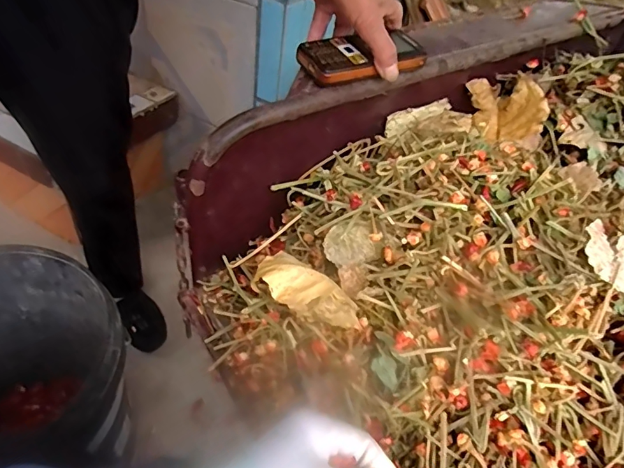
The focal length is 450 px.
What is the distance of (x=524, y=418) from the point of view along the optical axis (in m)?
0.363

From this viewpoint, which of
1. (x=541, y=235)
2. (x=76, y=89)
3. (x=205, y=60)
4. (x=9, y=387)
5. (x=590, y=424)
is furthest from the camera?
(x=205, y=60)

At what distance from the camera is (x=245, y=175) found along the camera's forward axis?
45.6 cm

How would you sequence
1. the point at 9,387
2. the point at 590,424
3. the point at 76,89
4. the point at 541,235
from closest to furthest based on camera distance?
the point at 590,424
the point at 541,235
the point at 76,89
the point at 9,387

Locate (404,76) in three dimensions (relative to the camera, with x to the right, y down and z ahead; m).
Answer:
(0.095, -0.163, 0.469)

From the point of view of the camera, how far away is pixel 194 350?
2.879ft

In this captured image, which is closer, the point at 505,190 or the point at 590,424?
the point at 590,424

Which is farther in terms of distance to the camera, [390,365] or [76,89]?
[76,89]

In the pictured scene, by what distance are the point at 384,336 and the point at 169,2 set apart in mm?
828

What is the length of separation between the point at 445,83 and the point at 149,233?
2.398 feet

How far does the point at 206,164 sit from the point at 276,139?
3.74 inches

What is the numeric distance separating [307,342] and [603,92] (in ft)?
1.520

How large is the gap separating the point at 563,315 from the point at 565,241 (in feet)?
0.275

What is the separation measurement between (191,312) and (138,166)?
2.403 ft

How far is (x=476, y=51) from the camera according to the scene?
20.90 inches

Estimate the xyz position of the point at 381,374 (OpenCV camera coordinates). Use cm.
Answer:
(6.2, 12.6, 40.6)

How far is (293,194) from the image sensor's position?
501mm

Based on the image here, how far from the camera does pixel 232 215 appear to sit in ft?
1.548

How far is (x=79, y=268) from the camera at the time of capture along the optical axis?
55.7cm

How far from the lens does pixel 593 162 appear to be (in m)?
0.527

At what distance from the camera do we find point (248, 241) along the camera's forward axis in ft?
1.721

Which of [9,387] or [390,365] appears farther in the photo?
[9,387]

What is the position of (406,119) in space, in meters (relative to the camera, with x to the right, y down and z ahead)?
(0.109, -0.132, 0.524)
